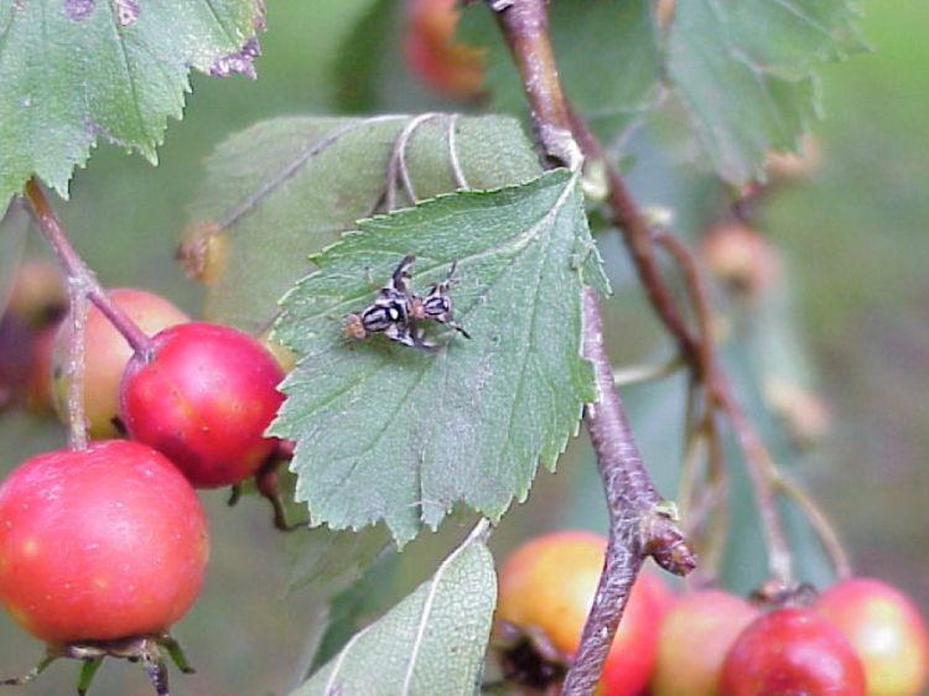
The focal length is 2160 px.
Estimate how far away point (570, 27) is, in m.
0.157
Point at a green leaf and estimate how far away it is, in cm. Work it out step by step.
Position in the image: (453, 389)
Endpoints: (320, 523), (576, 177)
Apparent span = √((576 − 320)² + (523 − 177)²) = 430 px
True span ≈ 2.4 cm
Distance from the camera = focal length × true span ÷ apparent span = 2160 × 2.4 ÷ 430 = 12.1 cm
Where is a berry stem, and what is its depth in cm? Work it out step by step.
Position in the image: (79, 307)
Endpoints: (32, 178), (84, 446)
Apparent span = √((84 − 32)² + (446 − 178)²) = 273 px
True span ≈ 1.6 cm
Distance from the camera = focal length × true span ÷ apparent span = 2160 × 1.6 ÷ 273 = 12.7 cm
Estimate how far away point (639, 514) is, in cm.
11.7
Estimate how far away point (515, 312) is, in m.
0.123
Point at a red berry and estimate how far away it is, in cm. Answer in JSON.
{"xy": [203, 401], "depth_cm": 12.0}
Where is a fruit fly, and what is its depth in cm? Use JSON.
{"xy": [404, 310], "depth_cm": 12.0}
